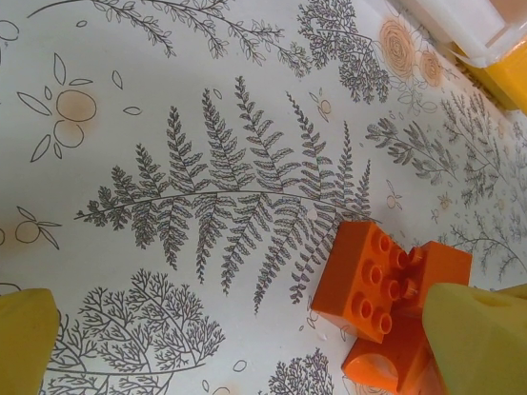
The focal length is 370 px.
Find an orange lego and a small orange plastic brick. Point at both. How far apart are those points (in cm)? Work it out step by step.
Orange lego: at (397, 365), depth ≈ 16.2 cm
Small orange plastic brick: at (357, 290), depth ≈ 16.5 cm
Difference in the image plane ≈ 3.6 cm
Depth difference = 16.5 − 16.2 = 0.3 cm
Total distance = √(difference in the image plane² + depth difference²) = √(3.6² + 0.3²) = 3.6 cm
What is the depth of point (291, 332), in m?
0.166
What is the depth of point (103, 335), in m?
0.121
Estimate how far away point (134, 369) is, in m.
0.125
